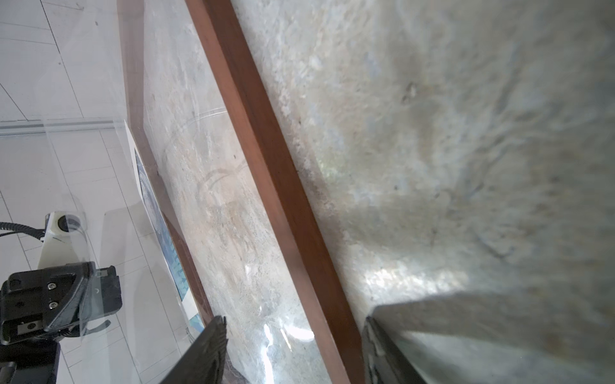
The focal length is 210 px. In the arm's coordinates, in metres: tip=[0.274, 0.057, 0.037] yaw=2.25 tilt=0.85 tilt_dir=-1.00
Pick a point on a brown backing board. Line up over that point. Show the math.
Brown backing board: at (214, 18)
Going straight down, the gripper lands at: (319, 309)
Gap right in the image ≈ -0.071 m
Gap up in the image ≈ 0.123 m
Image right, in the arm's axes = (cos(yaw), sin(yaw)) = (cos(2.25), sin(2.25)) = (-0.628, 0.778)
Image up, in the arm's axes = (-sin(yaw), cos(yaw)) = (-0.778, -0.628)
Move = gap right · image right + gap up · image up = -0.071 · (-0.628, 0.778) + 0.123 · (-0.778, -0.628) = (-0.051, -0.132) m
Target = tip + move = (0.274, 0.057) + (-0.051, -0.132) = (0.223, -0.075) m
Distance to move = √((-0.051)² + (-0.132)²) = 0.142 m
Lined up already (within 0.02 m)? 0.142 ≥ 0.02, so no
